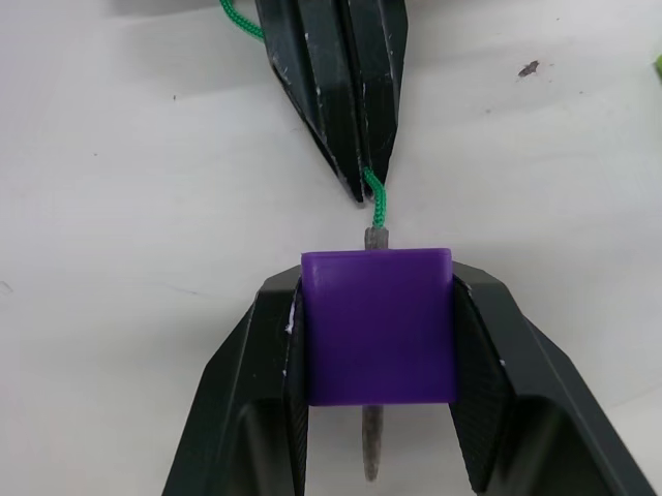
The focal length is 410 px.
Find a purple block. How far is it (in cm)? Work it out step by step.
Position in the image: (380, 345)
Opposite edges: (376, 251), (381, 403)
Span in the image = sqrt((381 - 376)^2 + (403 - 251)^2) = 152 px
Physical span: about 2.9 cm
Distance from the camera = focal length * physical span / span in the image = 410 * 2.9 / 152 = 7.8 cm
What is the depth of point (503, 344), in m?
0.063
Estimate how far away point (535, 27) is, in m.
0.121
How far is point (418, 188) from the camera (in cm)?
10.8
